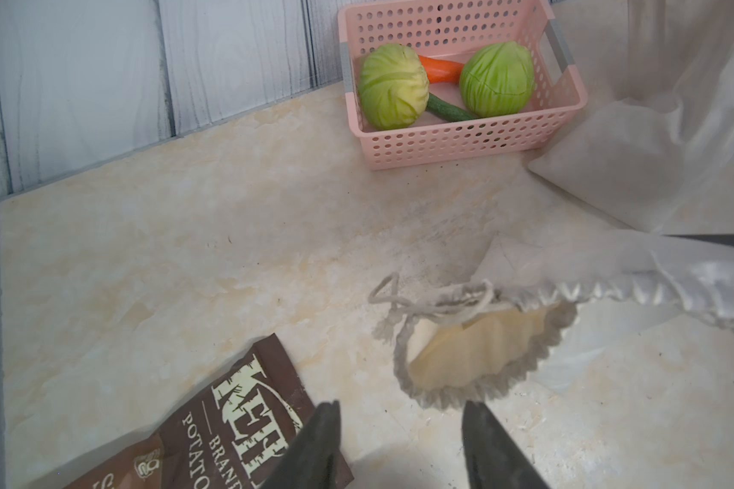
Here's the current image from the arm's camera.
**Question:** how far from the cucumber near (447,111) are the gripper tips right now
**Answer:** 0.390 m

